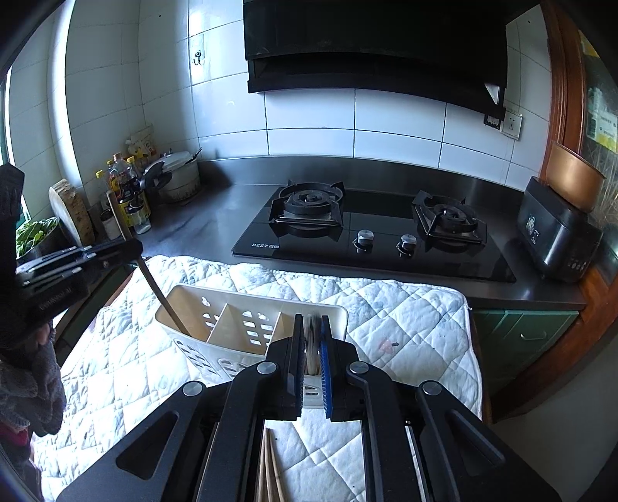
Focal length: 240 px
distance from camera to the point at 171,162 = 73 centimetres
estimated 3D distance, the point at 171,162 to the point at 269,113 = 41 centimetres
the point at 320,153 distance from the point at 207,290 = 74 centimetres
closer: the point at 269,113 or the point at 207,290 = the point at 207,290
distance from camera to the point at 288,98 = 70 centimetres
